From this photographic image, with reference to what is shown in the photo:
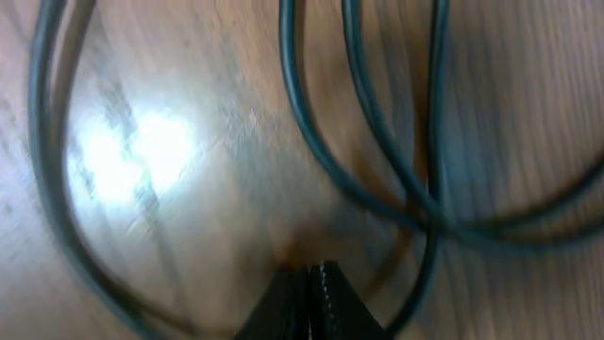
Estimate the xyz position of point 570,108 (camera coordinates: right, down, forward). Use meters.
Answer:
(0.092, -0.022, 0.104)

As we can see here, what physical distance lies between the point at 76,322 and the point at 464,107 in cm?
14.1

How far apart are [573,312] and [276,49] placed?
0.477ft

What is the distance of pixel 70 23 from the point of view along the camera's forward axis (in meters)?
0.083

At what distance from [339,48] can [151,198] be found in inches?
2.85

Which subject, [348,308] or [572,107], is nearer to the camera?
[348,308]

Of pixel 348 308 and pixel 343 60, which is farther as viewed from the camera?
pixel 343 60

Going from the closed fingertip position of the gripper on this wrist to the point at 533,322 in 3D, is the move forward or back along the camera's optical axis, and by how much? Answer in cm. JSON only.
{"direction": "forward", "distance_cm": 2.0}

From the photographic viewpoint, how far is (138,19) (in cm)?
8.5

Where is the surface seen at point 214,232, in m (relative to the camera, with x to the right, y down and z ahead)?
(-0.028, 0.019, 0.095)

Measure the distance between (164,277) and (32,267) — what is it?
0.124ft

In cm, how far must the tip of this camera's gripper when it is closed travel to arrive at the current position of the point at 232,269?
2.2

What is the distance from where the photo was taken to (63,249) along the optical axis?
90mm

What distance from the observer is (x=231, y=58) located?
89mm

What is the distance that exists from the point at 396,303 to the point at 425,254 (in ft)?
0.065

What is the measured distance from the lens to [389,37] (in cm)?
9.4

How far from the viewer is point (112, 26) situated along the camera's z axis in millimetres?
84

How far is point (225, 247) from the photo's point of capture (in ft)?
0.316

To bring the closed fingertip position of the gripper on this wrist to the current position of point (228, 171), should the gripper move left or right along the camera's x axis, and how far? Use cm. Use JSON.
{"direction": "left", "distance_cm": 2.2}

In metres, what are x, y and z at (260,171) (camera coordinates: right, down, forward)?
(-0.013, 0.000, 0.094)

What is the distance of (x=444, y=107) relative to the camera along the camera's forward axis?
0.099 m

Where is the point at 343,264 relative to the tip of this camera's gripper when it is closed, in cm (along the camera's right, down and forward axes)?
(1.4, -0.3, 0.6)

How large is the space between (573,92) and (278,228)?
110 mm

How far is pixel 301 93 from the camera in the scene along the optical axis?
0.303ft
